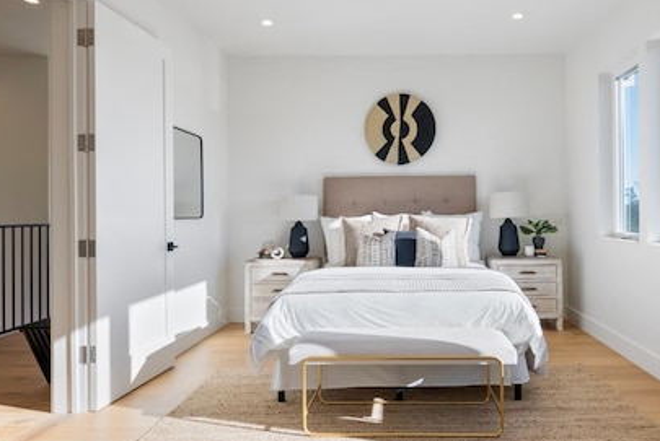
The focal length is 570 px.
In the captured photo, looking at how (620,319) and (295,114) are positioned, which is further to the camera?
(295,114)

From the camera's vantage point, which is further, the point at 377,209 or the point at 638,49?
the point at 377,209

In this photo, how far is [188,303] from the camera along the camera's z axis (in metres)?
4.74

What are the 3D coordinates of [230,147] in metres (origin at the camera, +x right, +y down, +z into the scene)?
(-0.98, -0.74, 5.83)

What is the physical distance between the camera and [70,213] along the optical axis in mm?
3265

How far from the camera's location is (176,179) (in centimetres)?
470

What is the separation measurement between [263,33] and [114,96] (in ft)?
6.35

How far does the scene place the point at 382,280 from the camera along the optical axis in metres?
3.69

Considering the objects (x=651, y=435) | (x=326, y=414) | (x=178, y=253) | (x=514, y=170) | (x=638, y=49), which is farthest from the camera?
(x=514, y=170)

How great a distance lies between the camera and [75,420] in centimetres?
319

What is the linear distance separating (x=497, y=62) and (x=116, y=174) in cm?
379

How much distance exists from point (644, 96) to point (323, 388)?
9.34ft

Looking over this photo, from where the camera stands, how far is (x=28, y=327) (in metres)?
3.66

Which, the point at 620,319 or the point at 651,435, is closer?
the point at 651,435

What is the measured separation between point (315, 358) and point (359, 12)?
2.86 m

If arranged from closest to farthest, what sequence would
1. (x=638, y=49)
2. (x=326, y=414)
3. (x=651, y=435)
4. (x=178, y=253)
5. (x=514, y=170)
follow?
(x=651, y=435) → (x=326, y=414) → (x=638, y=49) → (x=178, y=253) → (x=514, y=170)

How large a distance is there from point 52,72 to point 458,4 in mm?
2756

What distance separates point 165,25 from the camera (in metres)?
4.39

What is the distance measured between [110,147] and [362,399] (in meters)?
2.04

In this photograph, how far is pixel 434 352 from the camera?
2731 millimetres

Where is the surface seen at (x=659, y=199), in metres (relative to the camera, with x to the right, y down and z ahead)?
(2.23, -0.14, 3.59)

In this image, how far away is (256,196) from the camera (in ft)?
19.0

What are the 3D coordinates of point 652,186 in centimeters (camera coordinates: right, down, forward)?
(218, -23, 359)
